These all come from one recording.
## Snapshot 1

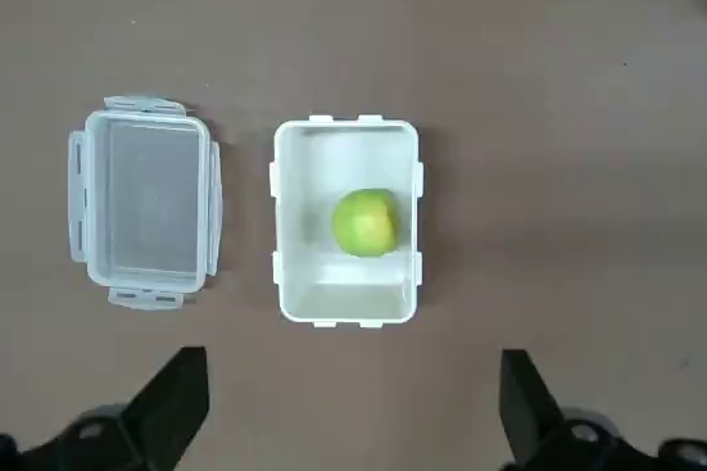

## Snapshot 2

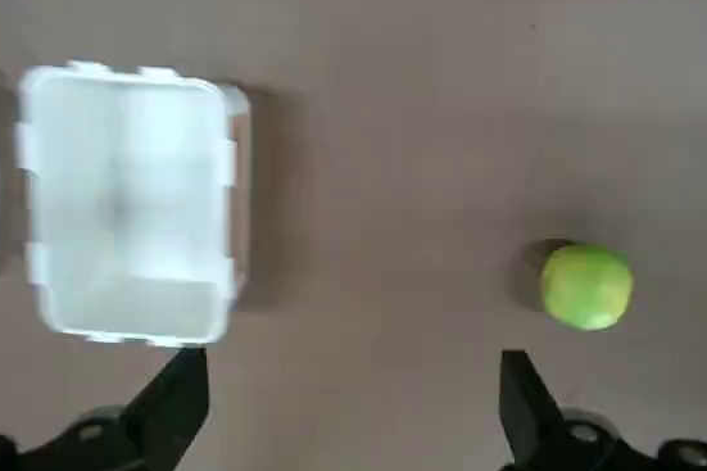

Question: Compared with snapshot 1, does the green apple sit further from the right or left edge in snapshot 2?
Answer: left

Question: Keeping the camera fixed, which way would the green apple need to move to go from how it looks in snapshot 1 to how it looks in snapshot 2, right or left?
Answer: right

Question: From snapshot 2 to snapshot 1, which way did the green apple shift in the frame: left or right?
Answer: left

